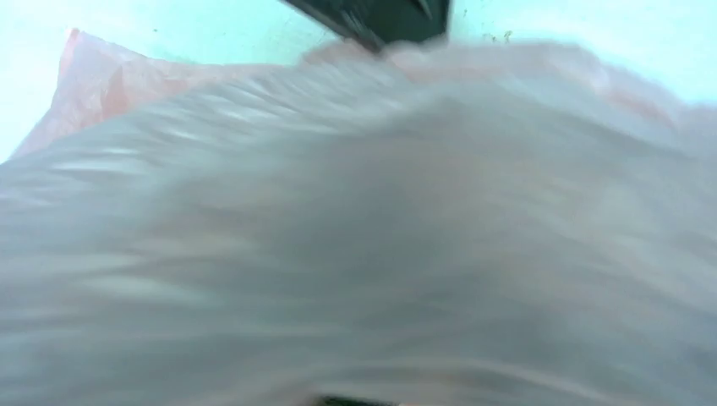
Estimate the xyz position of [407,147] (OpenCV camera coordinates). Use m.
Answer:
(0.032, -0.034, 0.227)

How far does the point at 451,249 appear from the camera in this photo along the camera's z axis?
0.217 meters

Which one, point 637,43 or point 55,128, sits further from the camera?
point 55,128

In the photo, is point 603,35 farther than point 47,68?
No

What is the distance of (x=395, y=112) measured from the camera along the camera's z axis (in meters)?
0.230

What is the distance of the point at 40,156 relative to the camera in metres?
0.254

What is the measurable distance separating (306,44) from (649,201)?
23.1cm

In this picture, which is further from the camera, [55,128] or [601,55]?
[55,128]

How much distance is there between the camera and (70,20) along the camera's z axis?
0.872 feet

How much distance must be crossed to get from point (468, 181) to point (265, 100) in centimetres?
13.9

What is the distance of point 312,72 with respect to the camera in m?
0.236

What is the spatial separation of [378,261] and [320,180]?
0.061 meters

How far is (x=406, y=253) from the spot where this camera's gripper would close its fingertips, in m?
0.077

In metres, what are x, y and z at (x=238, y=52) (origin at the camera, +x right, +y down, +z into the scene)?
(-0.080, -0.102, 0.248)

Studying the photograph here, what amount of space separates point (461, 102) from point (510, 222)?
0.259ft

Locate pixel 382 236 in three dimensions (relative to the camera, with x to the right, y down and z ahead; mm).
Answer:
(16, 20, 220)

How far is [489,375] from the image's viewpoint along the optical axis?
0.084m

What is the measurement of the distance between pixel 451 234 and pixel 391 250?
36 mm

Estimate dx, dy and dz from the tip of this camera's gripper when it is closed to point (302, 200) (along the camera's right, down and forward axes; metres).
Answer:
(-0.030, -0.019, 0.078)

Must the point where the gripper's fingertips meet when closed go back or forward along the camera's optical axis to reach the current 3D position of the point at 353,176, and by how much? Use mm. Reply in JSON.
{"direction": "forward", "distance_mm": 76}

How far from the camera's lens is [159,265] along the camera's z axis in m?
0.224

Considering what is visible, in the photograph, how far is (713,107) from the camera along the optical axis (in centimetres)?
20.9

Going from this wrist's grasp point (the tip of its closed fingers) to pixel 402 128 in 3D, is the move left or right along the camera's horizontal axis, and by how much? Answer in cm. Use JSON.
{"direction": "right", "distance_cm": 3.2}

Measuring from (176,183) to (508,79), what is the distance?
218 millimetres

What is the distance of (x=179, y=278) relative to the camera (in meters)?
0.222
